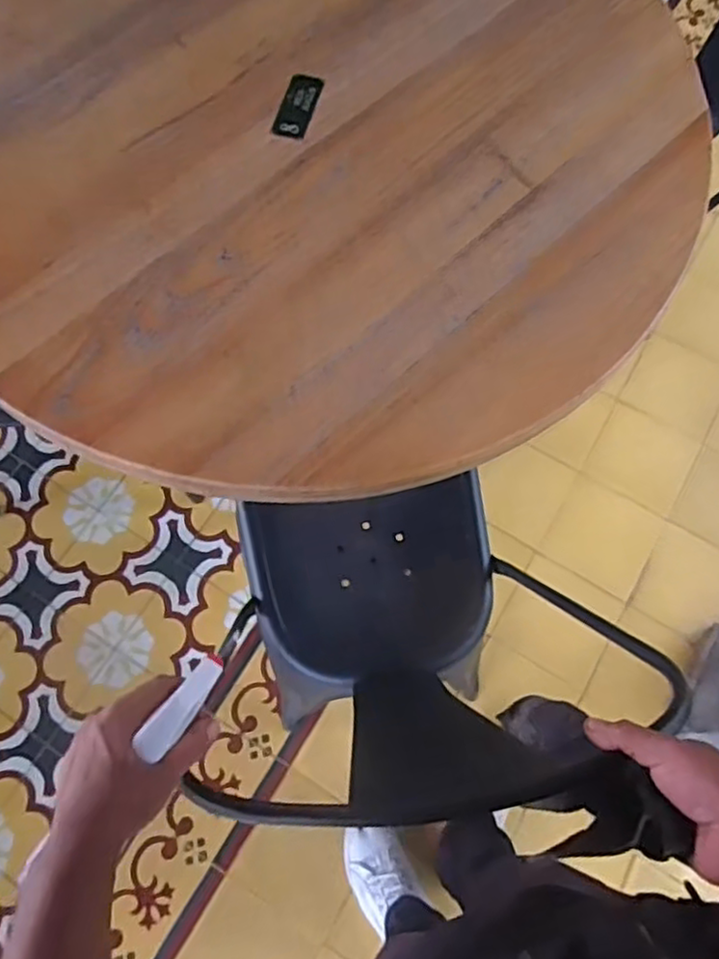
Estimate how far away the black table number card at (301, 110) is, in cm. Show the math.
Endpoints: (310, 75), (285, 138)
Real size: about 8.3 cm
Size in the image = sqrt((310 - 285)^2 + (138 - 75)^2) = 68 px
Focal length: about 690 px
Distance = focal length * real size / size in the image = 690 * 8.3 / 68 = 84.2 cm
